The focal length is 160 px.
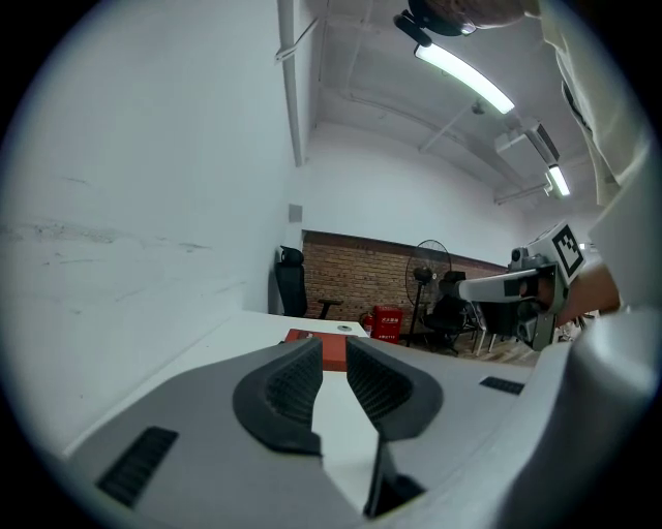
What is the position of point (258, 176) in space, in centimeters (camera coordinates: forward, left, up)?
(68.0, 36.7, 43.6)

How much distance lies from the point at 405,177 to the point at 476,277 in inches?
88.14

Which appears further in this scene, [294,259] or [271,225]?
[294,259]

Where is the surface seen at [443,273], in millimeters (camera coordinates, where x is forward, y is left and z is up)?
(1555, -1270, -118)

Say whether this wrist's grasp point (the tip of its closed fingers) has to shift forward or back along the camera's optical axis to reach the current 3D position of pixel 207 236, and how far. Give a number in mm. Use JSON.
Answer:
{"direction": "forward", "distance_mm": 283}

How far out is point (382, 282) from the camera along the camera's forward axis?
2050mm

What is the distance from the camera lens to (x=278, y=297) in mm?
1502

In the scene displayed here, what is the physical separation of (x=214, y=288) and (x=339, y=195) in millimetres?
1670

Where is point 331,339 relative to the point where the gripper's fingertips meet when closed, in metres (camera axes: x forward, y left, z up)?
(0.377, 0.008, -0.201)

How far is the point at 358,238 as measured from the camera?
1917mm

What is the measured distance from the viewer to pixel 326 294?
1.947m

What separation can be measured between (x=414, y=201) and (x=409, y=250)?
27.05 inches

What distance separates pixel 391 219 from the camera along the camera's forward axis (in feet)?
6.168

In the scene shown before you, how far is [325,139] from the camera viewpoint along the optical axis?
5.801 ft

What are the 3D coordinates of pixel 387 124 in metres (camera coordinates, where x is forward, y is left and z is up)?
(1.685, -0.779, 1.940)

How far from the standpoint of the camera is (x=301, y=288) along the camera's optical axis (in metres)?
1.461

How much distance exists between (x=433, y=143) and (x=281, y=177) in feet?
7.849

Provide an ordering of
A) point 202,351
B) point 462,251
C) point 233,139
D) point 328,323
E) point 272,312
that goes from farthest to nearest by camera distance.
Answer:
point 462,251
point 272,312
point 328,323
point 233,139
point 202,351

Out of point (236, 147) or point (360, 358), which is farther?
point (236, 147)

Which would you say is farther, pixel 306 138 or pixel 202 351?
pixel 306 138

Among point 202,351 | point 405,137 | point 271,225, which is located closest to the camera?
point 202,351

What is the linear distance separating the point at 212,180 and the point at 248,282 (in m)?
0.534

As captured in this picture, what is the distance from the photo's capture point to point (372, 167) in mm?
1842

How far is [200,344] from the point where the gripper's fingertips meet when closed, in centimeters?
49.2

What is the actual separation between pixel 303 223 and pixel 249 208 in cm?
107.7

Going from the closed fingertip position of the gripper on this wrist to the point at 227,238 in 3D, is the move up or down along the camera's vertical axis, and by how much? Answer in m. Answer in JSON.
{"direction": "up", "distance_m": 0.145}

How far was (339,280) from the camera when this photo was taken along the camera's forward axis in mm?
1966
